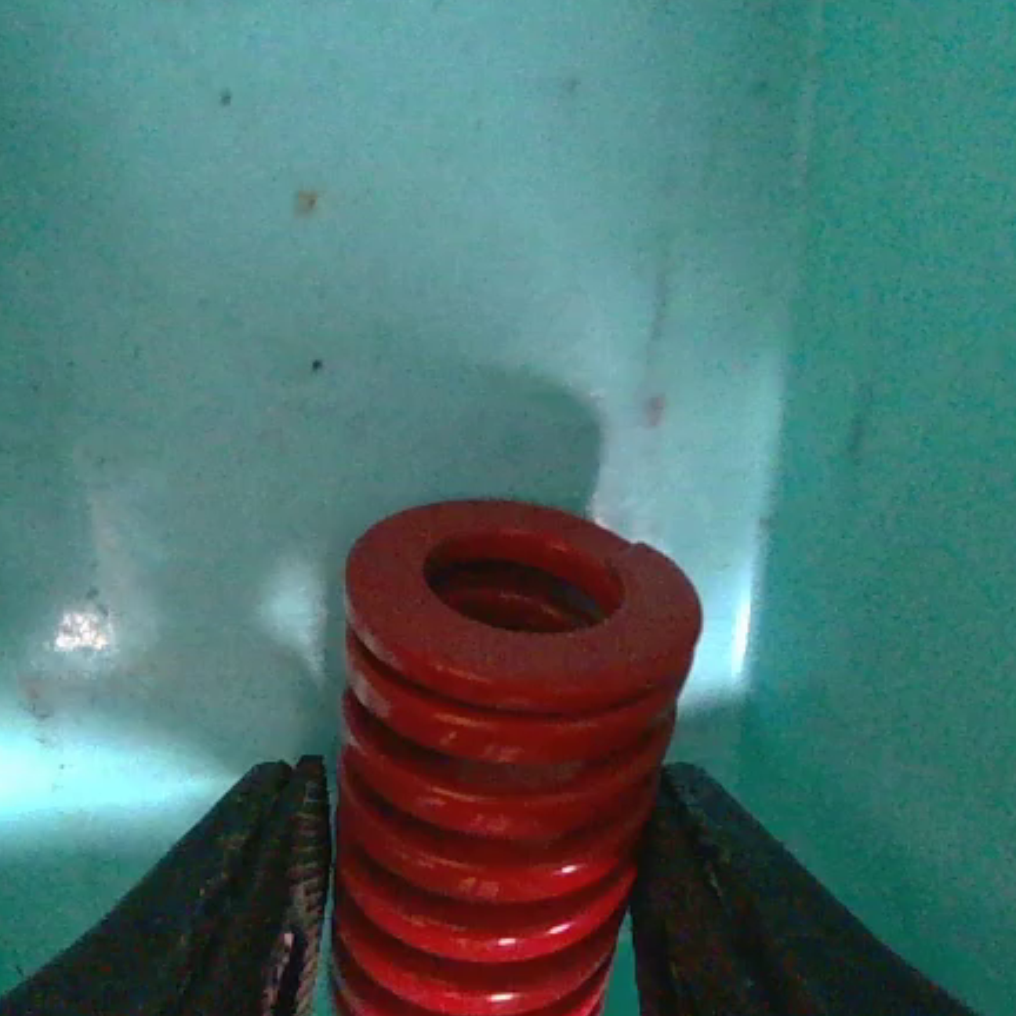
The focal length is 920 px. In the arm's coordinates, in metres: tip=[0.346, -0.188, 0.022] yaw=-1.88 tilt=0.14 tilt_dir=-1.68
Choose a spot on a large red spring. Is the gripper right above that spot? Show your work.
Large red spring: at (523, 640)
Spot straight below the gripper: (490, 816)
Gap right in the picture ~ 0.001 m
Gap up in the picture ~ 0.030 m
Picture right, in the arm's axes = (cos(yaw), sin(yaw)) = (cos(-1.88), sin(-1.88)) = (-0.304, -0.953)
Picture up, in the arm's axes = (-sin(yaw), cos(yaw)) = (0.953, -0.304)
Move = gap right * picture right + gap up * picture up = 0.001 * (-0.304, -0.953) + 0.030 * (0.953, -0.304) = (0.028, -0.010) m
Goal = tip + move = (0.346, -0.188) + (0.028, -0.010) = (0.374, -0.198) m
Distance to move = sqrt(0.028**2 + (-0.010)**2) = 0.030 m
Lined up (within 0.02 m)? 0.030 >= 0.02, so no
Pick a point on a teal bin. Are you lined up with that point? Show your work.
Teal bin: at (163, 252)
Spot straight below the gripper: (490, 816)
Gap right in the picture ~ -0.026 m
Gap up in the picture ~ 0.057 m
Picture right, in the arm's axes = (cos(yaw), sin(yaw)) = (cos(-1.88), sin(-1.88)) = (-0.304, -0.953)
Picture up, in the arm's axes = (-sin(yaw), cos(yaw)) = (0.953, -0.304)
Move = gap right * picture right + gap up * picture up = -0.026 * (-0.304, -0.953) + 0.057 * (0.953, -0.304) = (0.062, 0.007) m
Goal = tip + move = (0.346, -0.188) + (0.062, 0.007) = (0.408, -0.181) m
Distance to move = sqrt(0.062**2 + 0.007**2) = 0.062 m
Lined up (within 0.02 m)? 0.062 >= 0.02, so no
